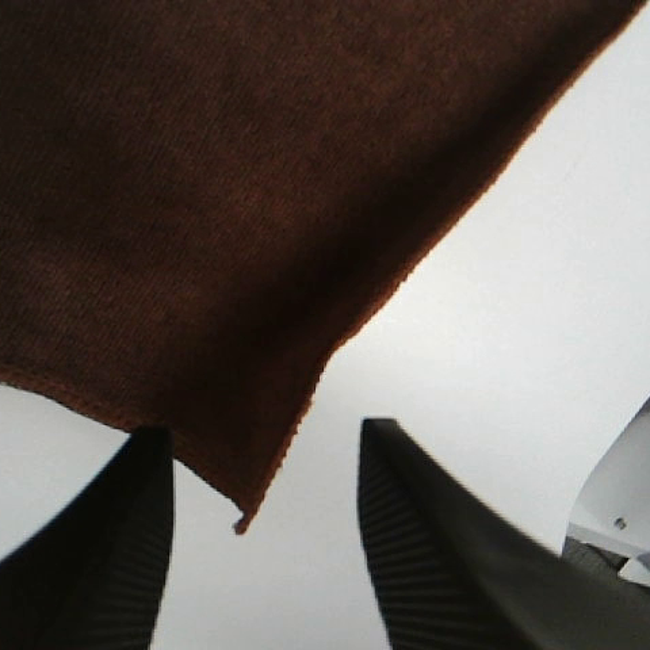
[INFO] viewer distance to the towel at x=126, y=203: 0.15 m
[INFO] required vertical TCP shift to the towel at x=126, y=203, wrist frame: Up by 0.04 m
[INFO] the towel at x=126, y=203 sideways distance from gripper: Left by 0.03 m
